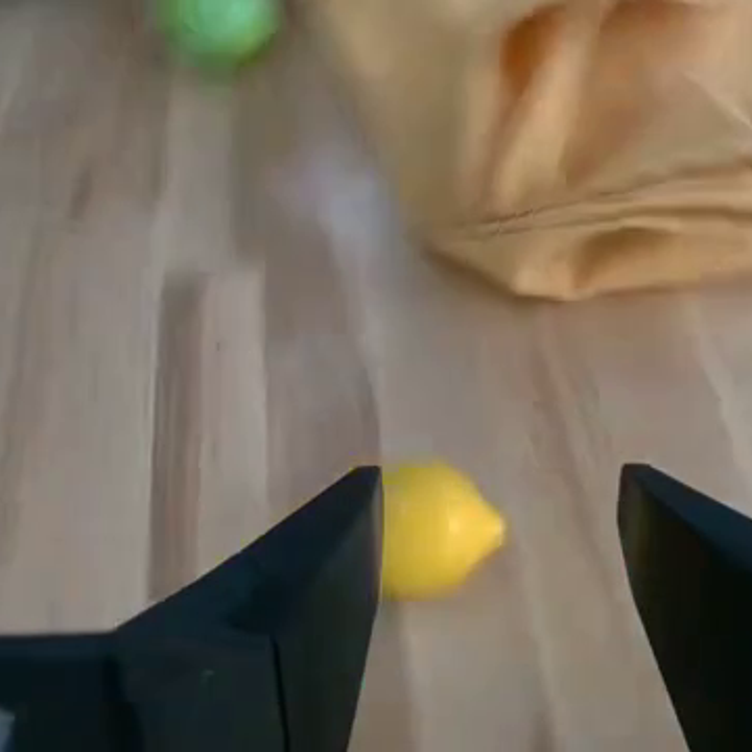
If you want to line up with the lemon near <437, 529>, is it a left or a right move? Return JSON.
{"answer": "left"}
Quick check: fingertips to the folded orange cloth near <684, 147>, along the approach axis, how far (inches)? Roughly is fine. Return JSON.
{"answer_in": 7}
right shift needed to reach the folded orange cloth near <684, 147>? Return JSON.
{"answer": true}
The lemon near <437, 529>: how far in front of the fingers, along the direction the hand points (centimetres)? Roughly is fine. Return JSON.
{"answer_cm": 9}
